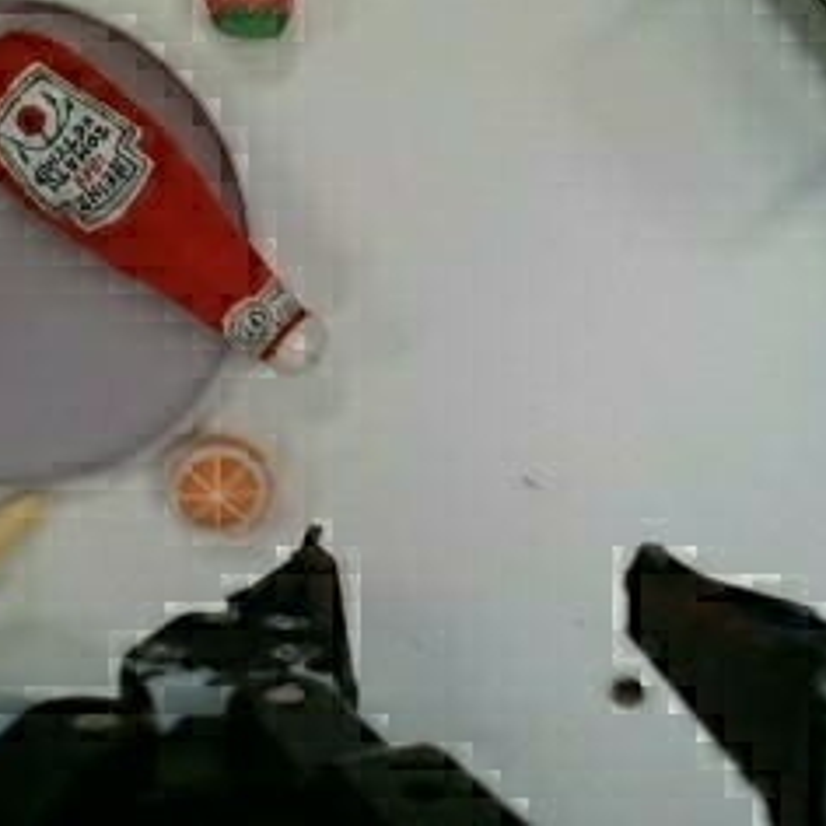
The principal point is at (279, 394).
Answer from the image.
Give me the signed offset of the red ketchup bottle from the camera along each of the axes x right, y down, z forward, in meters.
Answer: (-0.099, -0.117, 0.486)
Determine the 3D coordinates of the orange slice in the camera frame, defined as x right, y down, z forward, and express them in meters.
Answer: (-0.029, 0.040, 0.546)
